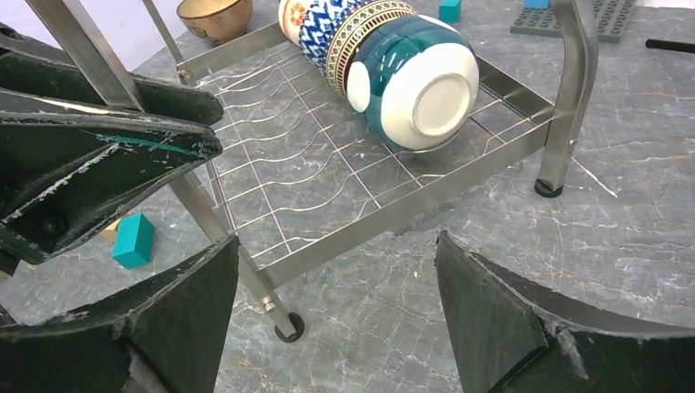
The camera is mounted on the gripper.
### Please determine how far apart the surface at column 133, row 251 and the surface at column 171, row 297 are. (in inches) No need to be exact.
They're about 14 in apart.

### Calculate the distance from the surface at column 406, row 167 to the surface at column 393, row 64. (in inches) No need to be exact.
Approximately 5 in.

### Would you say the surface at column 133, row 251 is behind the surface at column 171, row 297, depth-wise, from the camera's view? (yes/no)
yes

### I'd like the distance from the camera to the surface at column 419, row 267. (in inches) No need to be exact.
Looks like 13 in.

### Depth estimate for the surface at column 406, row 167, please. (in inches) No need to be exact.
16 in from the camera.

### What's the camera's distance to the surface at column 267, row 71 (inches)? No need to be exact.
Maybe 24 in.

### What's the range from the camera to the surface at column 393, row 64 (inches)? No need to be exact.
Around 12 in.

